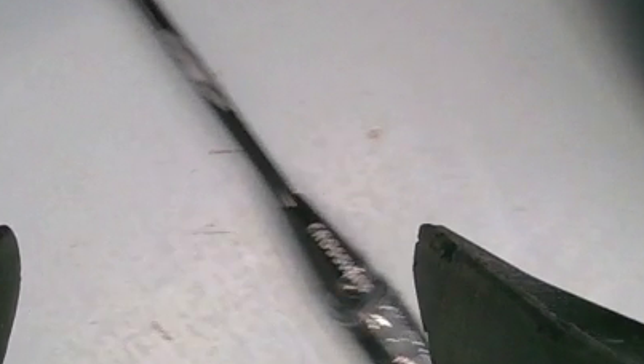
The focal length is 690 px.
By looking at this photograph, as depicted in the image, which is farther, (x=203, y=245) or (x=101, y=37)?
(x=203, y=245)

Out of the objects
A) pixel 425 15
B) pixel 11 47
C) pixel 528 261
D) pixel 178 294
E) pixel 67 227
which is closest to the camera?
pixel 11 47

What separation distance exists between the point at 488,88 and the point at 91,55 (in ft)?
0.515

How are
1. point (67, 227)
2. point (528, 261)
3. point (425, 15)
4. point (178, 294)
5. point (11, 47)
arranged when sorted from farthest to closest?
point (528, 261) → point (425, 15) → point (178, 294) → point (67, 227) → point (11, 47)

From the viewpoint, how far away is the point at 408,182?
27.2cm

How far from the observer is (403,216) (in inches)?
10.84

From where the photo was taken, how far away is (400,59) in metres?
0.256

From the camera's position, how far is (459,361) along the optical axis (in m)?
0.127

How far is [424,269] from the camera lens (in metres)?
0.147

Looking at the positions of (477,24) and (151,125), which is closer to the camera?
(151,125)

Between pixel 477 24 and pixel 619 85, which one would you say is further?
pixel 619 85

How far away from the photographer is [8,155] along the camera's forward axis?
0.193 m

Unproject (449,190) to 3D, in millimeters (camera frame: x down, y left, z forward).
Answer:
(3, -50, 284)

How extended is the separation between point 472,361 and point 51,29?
0.145 m

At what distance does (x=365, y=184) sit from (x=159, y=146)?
3.25 inches

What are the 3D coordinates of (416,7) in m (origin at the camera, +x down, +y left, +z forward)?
(-0.063, -0.033, 0.253)

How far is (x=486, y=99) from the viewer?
281mm

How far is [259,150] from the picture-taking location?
0.233 metres

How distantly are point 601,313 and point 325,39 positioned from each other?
0.504 feet

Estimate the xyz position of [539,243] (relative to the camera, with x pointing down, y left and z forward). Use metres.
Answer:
(0.027, -0.094, 0.319)

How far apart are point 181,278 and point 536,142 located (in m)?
0.161

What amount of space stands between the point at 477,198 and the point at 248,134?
0.360ft

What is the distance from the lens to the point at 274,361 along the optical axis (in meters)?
0.261
